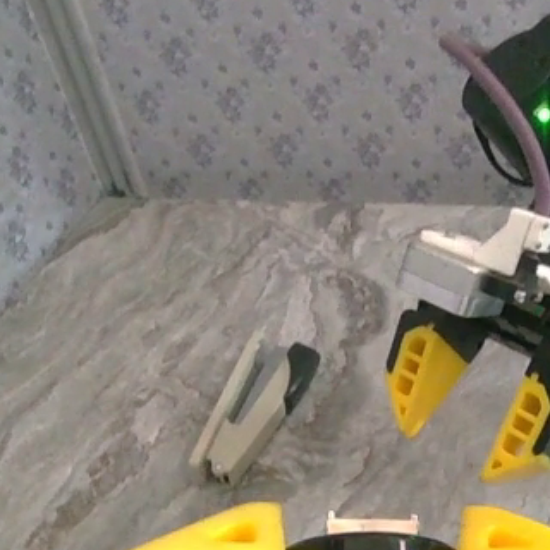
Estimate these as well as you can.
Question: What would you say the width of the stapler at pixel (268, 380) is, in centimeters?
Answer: About 5.3 cm across.

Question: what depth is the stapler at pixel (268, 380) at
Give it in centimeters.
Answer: It's 57.8 cm away.

